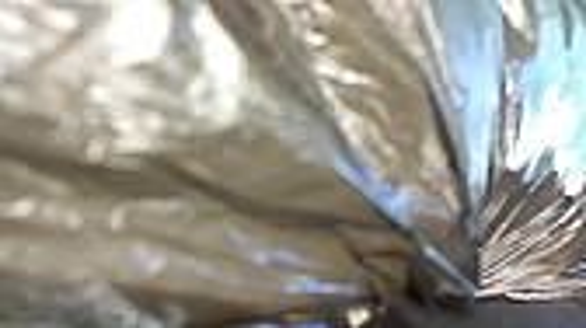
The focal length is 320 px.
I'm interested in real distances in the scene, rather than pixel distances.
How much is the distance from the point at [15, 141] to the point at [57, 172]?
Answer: 1.1 centimeters or so.
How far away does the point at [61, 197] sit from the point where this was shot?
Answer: 8.1 centimeters.
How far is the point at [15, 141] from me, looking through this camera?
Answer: Somewhere near 7.5 centimeters.
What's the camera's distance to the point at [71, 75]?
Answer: Close to 7.9 centimeters.
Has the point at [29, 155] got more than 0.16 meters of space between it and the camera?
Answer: No.
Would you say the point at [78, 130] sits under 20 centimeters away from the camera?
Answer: Yes.
